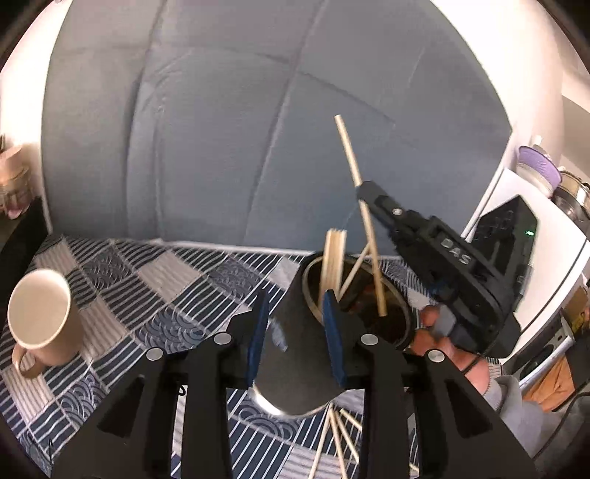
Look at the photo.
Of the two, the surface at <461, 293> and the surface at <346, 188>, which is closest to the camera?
surface at <461, 293>

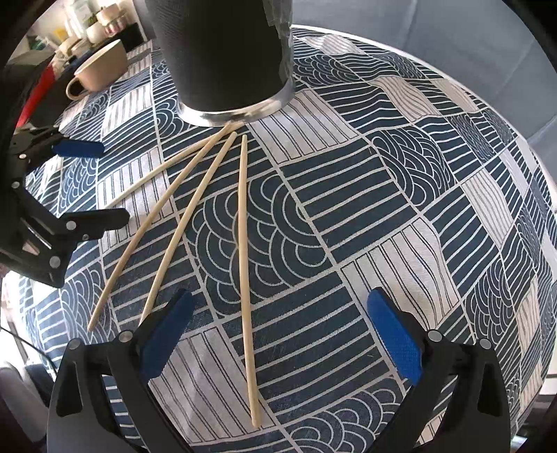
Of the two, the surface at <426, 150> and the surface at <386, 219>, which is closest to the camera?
surface at <386, 219>

